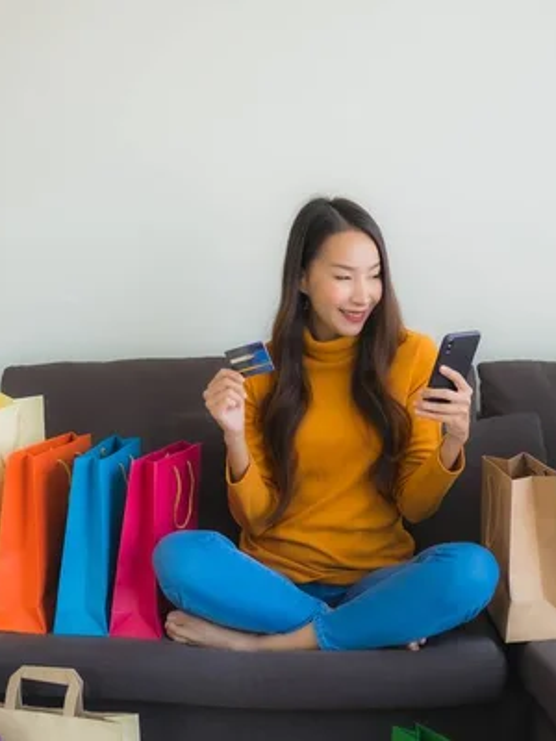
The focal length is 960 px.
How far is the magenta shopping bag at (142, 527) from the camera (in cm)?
164.5
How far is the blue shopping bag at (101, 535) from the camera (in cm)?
162.6
